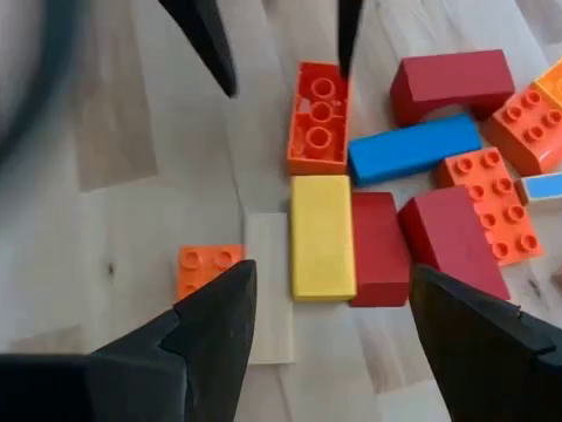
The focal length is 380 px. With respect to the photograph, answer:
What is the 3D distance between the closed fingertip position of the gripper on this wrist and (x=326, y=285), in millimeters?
69

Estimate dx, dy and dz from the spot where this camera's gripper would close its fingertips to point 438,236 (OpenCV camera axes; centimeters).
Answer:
(6.1, -0.7, 7.3)

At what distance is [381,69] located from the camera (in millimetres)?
245

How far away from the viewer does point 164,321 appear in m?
0.070

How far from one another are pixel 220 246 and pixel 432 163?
0.126 meters

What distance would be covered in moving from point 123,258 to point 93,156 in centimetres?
6.7

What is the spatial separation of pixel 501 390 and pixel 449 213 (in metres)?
0.132

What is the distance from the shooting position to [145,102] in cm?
24.2

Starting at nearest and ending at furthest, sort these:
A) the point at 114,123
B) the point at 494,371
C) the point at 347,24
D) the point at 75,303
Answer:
1. the point at 494,371
2. the point at 347,24
3. the point at 75,303
4. the point at 114,123

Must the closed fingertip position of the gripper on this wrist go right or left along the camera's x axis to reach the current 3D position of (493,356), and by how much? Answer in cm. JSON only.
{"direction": "right", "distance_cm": 2.2}

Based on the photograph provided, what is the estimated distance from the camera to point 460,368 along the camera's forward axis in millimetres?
78

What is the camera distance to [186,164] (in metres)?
0.229

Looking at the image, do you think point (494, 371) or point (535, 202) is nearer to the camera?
point (494, 371)

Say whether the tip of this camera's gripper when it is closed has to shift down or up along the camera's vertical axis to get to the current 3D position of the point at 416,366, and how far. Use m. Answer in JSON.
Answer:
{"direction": "down", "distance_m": 0.060}

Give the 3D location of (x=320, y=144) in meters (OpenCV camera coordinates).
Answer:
(0.022, -0.037, 0.214)

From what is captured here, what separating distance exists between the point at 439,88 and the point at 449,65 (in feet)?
0.057

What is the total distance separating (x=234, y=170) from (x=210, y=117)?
39 millimetres

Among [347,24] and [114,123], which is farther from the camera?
[114,123]

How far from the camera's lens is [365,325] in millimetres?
198

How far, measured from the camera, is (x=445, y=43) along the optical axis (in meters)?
0.250

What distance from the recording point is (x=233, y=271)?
9.7 cm

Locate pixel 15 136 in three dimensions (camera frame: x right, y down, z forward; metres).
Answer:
(-0.160, -0.045, 0.238)

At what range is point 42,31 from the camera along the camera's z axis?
0.262 meters

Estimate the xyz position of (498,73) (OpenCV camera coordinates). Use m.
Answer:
(0.123, -0.078, 0.208)

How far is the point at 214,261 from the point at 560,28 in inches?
10.95

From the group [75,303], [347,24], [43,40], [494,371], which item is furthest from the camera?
[43,40]
